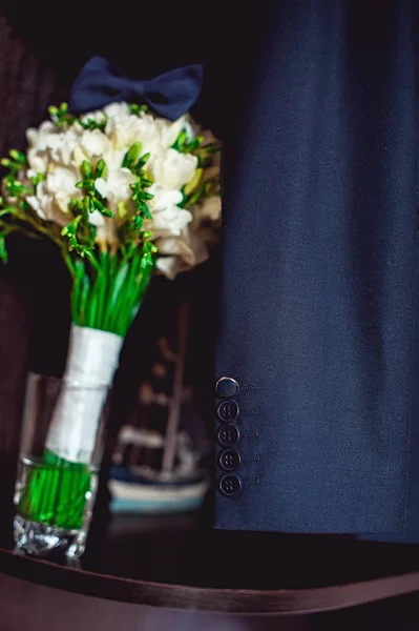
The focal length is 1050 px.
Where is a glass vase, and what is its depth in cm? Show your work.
Position in the image: (56, 474)
Endpoints: (47, 554), (64, 382)
Span in the image = √((64 - 47)² + (554 - 382)²) = 173 px
True span ≈ 15.0 cm
Distance = focal length × true span / span in the image = 1050 × 15.0 / 173 = 91.0 cm
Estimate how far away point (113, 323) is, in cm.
95.5
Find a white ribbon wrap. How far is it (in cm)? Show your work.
Position in the image: (83, 392)
Endpoints: (67, 460), (98, 329)
Span in the image = √((98 - 67)² + (460 - 329)²) = 135 px
True span ≈ 11.8 cm
Distance = focal length × true span / span in the image = 1050 × 11.8 / 135 = 91.8 cm
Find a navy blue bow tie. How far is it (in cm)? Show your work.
Position in the image: (131, 90)
Endpoints: (72, 87), (200, 90)
Span in the image = √((200 - 72)² + (90 - 87)²) = 128 px
True span ≈ 11.9 cm
Distance = focal length × true span / span in the image = 1050 × 11.9 / 128 = 97.6 cm
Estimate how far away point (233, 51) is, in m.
0.880
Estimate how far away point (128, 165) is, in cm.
91.8
